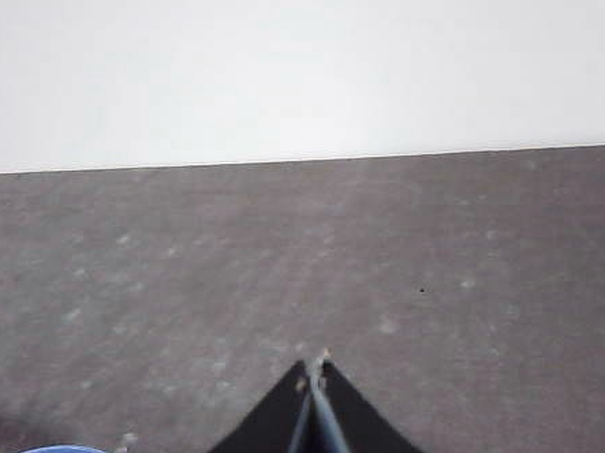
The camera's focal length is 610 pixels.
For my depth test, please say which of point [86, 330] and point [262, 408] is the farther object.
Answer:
Point [86, 330] is farther.
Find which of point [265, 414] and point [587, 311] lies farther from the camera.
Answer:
That would be point [587, 311].
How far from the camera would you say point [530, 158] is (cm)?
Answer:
I'd estimate 71.5 cm.
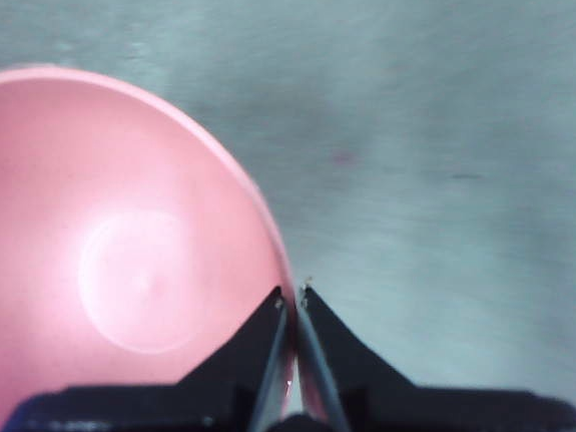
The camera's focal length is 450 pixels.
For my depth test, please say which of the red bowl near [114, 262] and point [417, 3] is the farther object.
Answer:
Point [417, 3] is farther.
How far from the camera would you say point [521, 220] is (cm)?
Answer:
I'd estimate 33.3 cm.
